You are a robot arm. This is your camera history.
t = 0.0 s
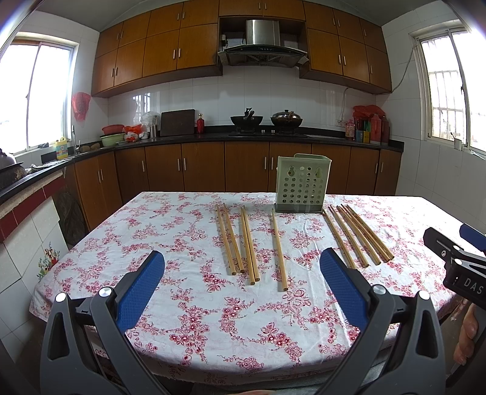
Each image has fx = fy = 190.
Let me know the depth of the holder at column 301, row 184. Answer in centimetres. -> Approx. 44.5cm
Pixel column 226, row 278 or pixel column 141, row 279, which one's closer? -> Pixel column 141, row 279
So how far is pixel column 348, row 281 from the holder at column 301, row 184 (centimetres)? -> Approx. 38.9cm
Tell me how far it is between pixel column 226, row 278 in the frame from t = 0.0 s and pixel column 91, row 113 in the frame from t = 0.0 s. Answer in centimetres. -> Approx. 257.3cm
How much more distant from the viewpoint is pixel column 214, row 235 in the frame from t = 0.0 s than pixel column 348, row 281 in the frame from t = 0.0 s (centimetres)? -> Approx. 29.5cm
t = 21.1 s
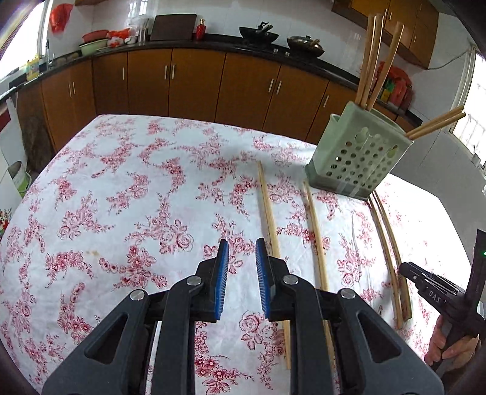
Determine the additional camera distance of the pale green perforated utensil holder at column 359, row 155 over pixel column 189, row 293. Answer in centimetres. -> Approx. 15.5cm
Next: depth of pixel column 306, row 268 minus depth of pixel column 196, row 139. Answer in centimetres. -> Approx. -11.1cm
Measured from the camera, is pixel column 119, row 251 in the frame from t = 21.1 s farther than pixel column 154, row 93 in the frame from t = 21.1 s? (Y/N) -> N
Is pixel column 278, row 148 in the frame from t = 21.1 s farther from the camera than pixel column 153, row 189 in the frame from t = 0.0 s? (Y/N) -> N
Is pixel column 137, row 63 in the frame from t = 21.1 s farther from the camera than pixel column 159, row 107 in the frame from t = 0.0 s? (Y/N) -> N
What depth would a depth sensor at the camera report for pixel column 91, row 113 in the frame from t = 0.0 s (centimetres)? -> Approx. 160.1cm
